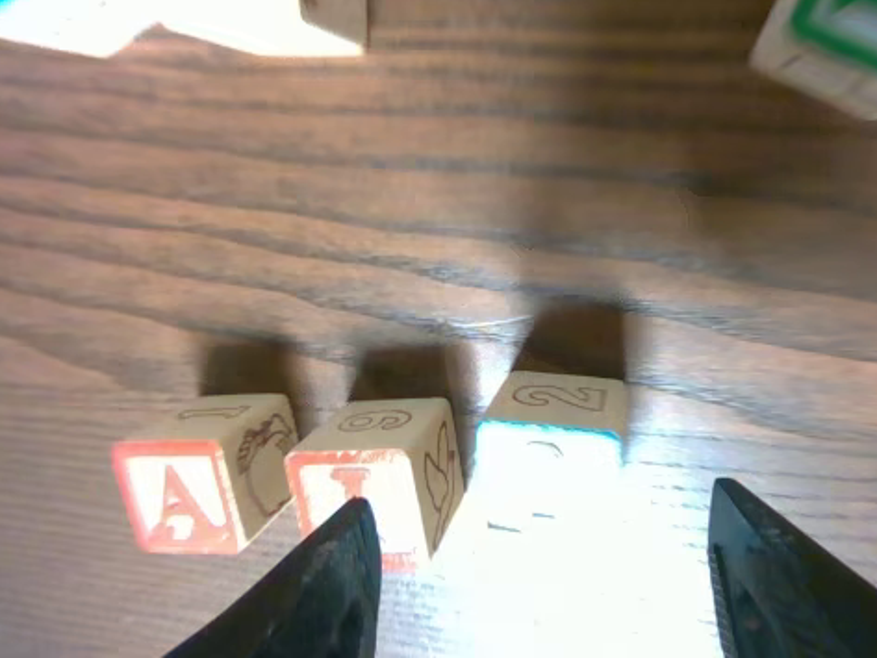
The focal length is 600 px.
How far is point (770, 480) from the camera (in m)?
0.146
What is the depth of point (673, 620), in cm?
16.0
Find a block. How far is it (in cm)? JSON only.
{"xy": [197, 466], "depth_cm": 13.9}
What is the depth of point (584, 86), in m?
0.131
